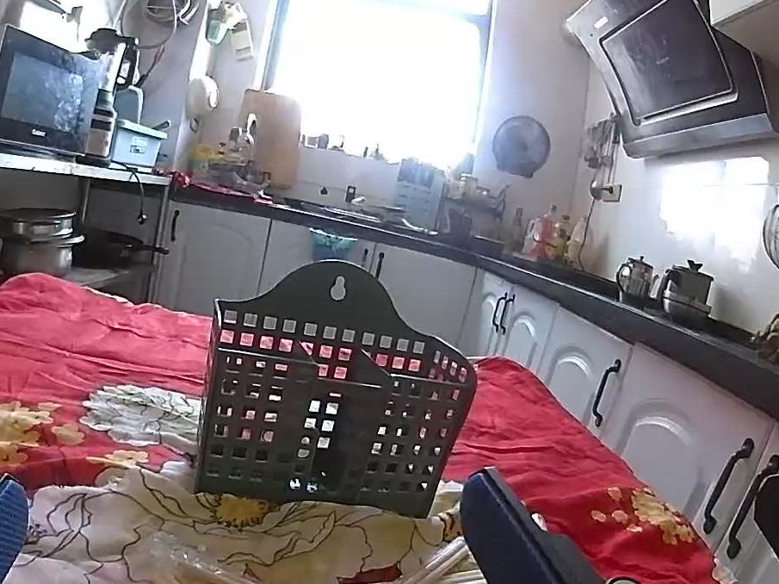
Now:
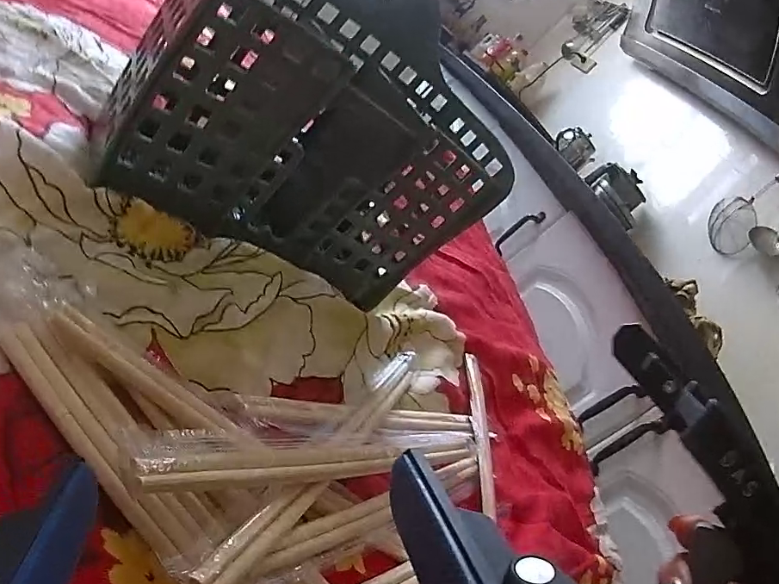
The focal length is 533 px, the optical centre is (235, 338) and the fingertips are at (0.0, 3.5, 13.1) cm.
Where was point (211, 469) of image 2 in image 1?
out of view
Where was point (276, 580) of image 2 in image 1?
out of view
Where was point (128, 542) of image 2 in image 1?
out of view
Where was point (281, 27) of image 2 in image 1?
[270, 356]
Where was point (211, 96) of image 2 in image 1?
[245, 417]
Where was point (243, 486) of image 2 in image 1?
out of view
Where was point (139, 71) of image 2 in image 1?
[202, 416]
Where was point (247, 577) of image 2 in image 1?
out of view
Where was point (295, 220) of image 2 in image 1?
[339, 475]
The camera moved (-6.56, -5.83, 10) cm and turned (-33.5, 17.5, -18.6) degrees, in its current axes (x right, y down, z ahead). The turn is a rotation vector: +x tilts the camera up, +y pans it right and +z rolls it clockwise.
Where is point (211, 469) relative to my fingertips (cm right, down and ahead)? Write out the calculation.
In image 1: out of view, so can't triangulate
Depth by eye: about 14.4 cm
Right of the camera = (x - centre x) * depth / focal length = (211 - 235) * 14.4 / 533 = -0.6 cm
Down from the camera = (y - centre y) * depth / focal length = (469 - 338) * 14.4 / 533 = 3.5 cm
From the fingertips = (right, down, depth) - fingertips = (-0.6, 3.5, 14.4) - (0.0, 3.5, 13.1) = (-0.6, 0.0, 1.3) cm
Between the fingers? maybe
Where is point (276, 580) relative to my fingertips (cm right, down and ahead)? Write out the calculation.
In image 1: out of view, so can't triangulate
Depth by eye: about 14.6 cm
Right of the camera: about 1.2 cm
Down from the camera: about 7.2 cm
From the fingertips = (right, down, depth) - fingertips = (1.2, 7.2, 14.6) - (0.0, 3.5, 13.1) = (1.2, 3.7, 1.5) cm
Between the fingers? no
